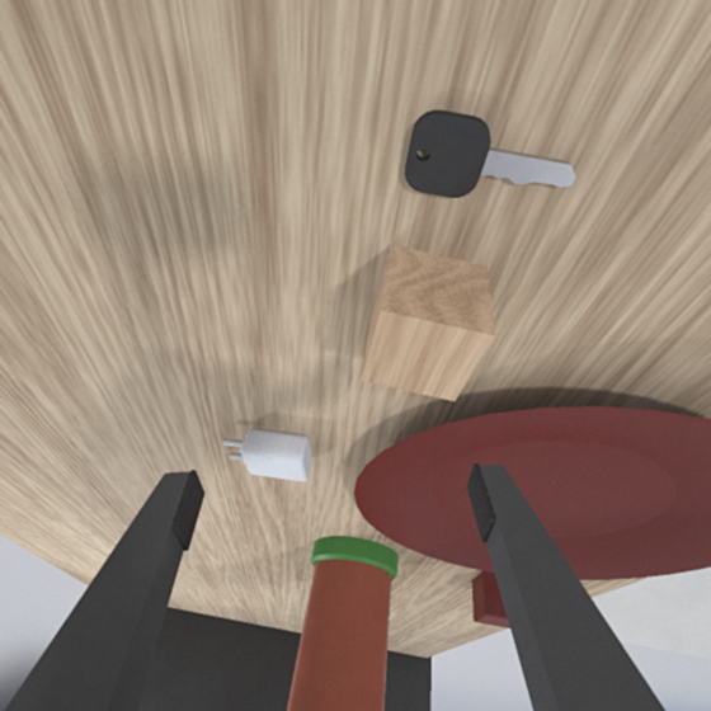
Prompt: What about the block at pixel column 428, row 324, within 4 inches of the jaw tips?
Response: yes

Prompt: What about the cube at pixel column 488, row 601, within 20 inches of the jaw tips?
Response: yes

Prompt: What about the spot at column 118, row 55, within 9 inches of the jaw tips?
Response: yes

Prompt: What about the spot at column 144, row 405, within 4 inches of the jaw tips?
Response: no

Prompt: What about the key, within 3 inches of the jaw tips?
Response: no

Prompt: What about the plate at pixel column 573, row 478, within 6 inches of the jaw tips?
Response: no

Prompt: The charger sits on which side of the fingers, left or right?
Response: Confirmed: left.

